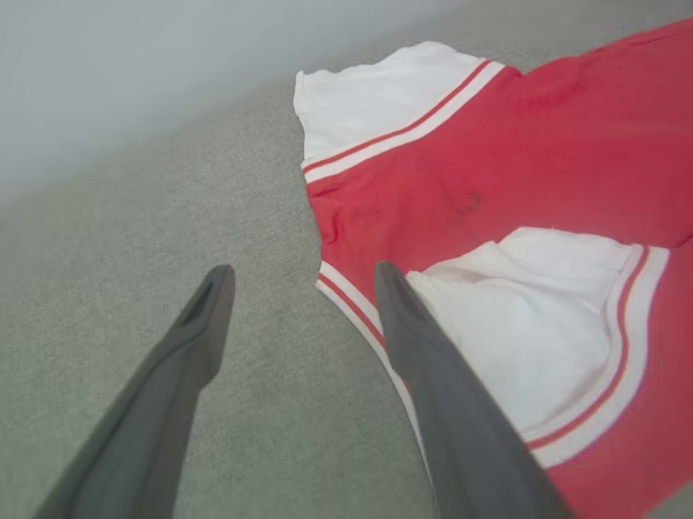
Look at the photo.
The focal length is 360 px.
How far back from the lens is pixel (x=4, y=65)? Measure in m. 0.314 m from the camera.
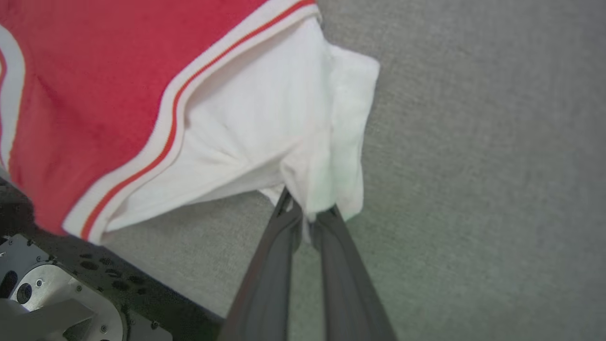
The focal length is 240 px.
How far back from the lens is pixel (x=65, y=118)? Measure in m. 0.133 m from the camera.
